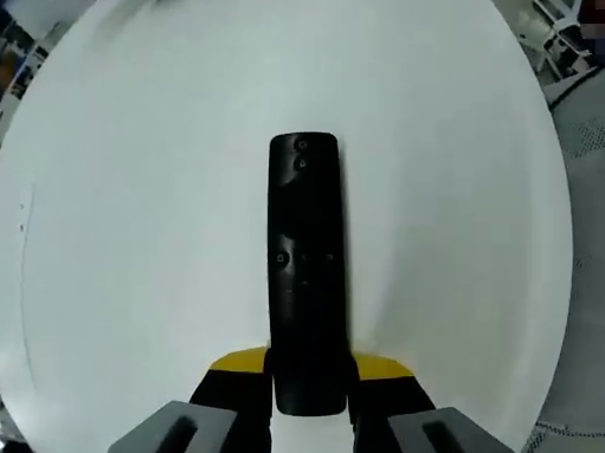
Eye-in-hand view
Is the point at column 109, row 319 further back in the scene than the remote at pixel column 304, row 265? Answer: yes
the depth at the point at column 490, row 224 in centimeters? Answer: The distance from the camera to the point at column 490, row 224 is 13.0 cm.
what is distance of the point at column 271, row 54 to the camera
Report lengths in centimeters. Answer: The point at column 271, row 54 is at a depth of 16.5 cm.
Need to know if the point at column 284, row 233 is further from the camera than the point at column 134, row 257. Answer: no
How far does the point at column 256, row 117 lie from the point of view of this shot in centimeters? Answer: In camera coordinates, the point at column 256, row 117 has a depth of 15.6 cm.
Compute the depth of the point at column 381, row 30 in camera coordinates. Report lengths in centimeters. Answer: The point at column 381, row 30 lies at roughly 16.2 cm from the camera.
